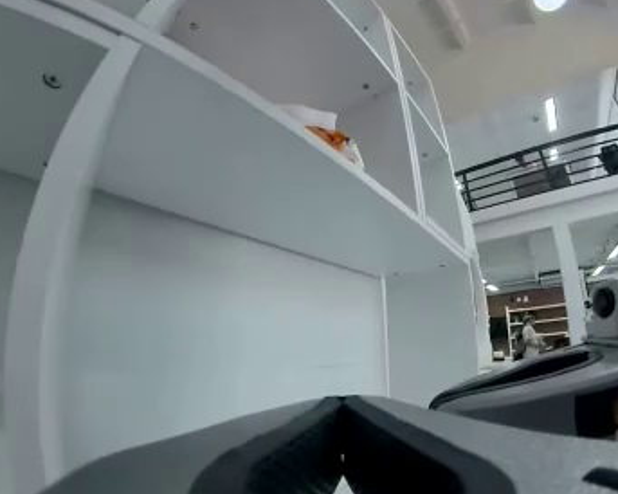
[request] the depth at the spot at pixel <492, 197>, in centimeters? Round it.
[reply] Roughly 380 cm
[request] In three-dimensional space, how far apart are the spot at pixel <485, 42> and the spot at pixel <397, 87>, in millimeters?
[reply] Roughly 5861 mm
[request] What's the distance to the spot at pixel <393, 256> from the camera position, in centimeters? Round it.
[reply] Roughly 56 cm
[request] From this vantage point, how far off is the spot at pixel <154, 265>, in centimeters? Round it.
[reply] Roughly 34 cm
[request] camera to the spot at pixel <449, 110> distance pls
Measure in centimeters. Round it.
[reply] Roughly 468 cm
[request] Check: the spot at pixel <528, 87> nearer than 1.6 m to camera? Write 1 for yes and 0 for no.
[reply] 0
